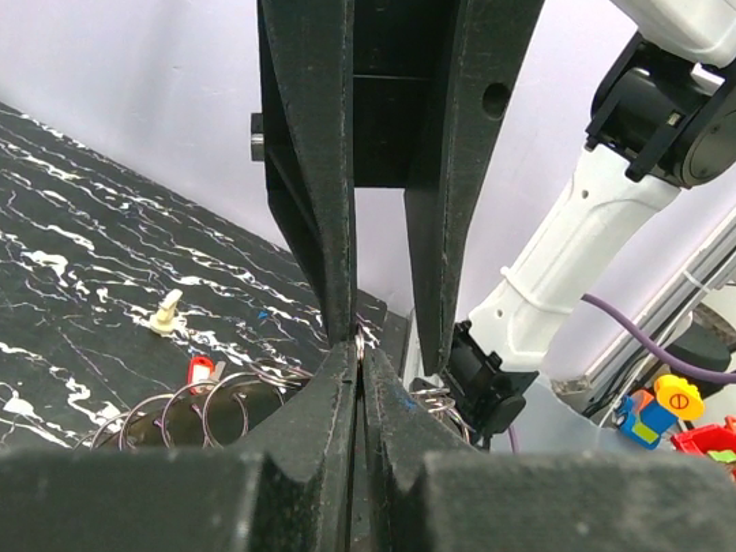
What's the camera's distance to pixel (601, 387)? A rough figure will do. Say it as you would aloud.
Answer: seven hundred ninety millimetres
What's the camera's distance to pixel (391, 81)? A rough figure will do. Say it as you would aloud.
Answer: one hundred sixty-six millimetres
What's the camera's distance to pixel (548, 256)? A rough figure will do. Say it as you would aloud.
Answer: four hundred thirty millimetres
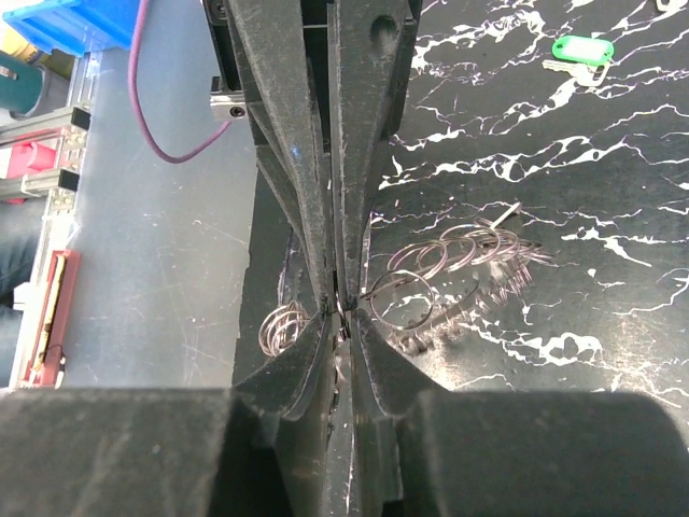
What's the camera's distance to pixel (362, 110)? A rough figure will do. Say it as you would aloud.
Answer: one hundred seventeen millimetres
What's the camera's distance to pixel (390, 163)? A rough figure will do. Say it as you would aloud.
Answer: four hundred thirty-one millimetres
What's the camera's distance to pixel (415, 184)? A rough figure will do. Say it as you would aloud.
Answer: four hundred fourteen millimetres
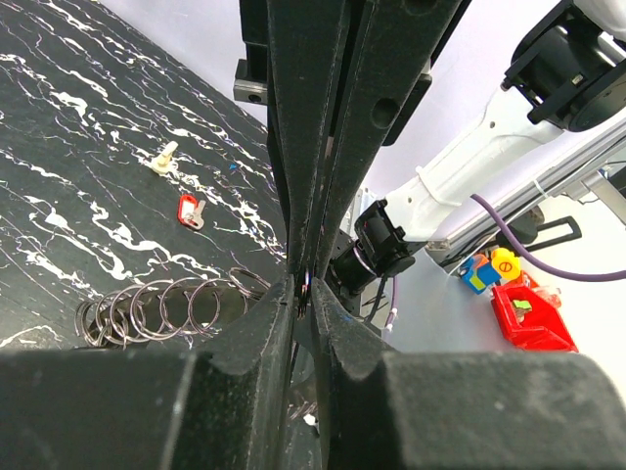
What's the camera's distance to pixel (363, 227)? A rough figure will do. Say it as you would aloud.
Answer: five hundred fourteen millimetres
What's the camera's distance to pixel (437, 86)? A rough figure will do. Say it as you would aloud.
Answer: six hundred sixty-six millimetres
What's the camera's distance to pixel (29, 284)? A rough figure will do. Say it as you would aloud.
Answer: three hundred twenty-one millimetres
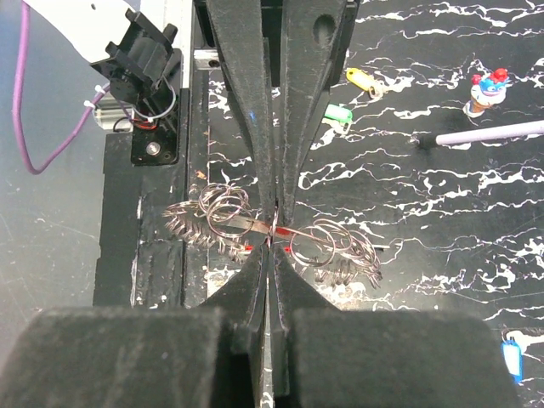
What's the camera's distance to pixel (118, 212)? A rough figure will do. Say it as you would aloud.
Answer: four hundred seventy-two millimetres
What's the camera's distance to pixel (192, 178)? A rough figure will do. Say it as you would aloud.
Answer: four hundred eighty-seven millimetres
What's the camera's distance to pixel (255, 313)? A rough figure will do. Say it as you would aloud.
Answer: seventy-three millimetres
